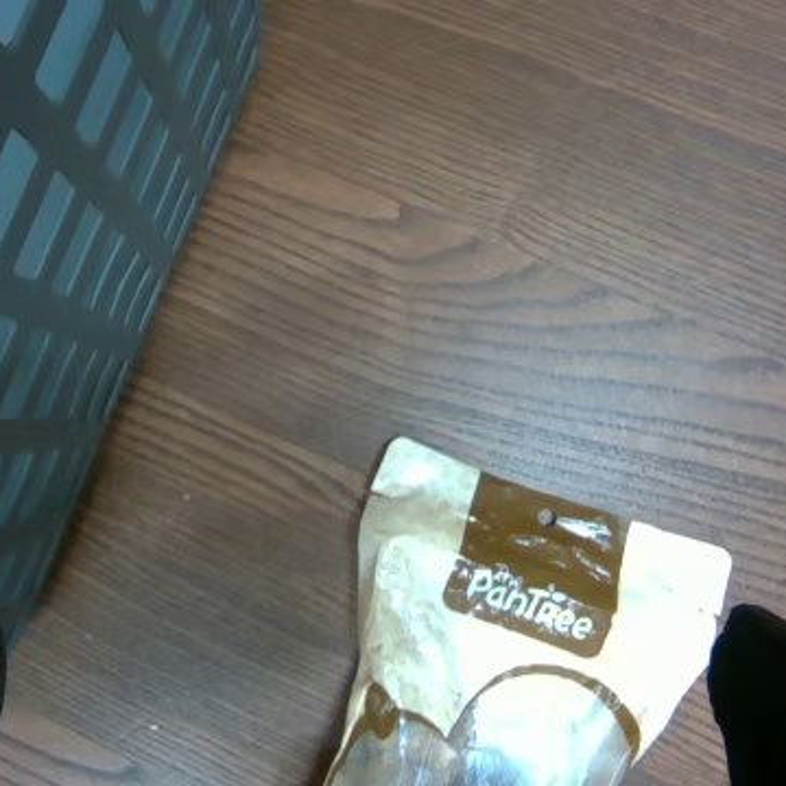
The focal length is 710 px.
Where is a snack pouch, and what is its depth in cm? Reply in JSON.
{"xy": [540, 603], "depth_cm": 30.0}
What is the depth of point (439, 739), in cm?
29.0
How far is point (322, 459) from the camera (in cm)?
32.8
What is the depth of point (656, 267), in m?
0.329
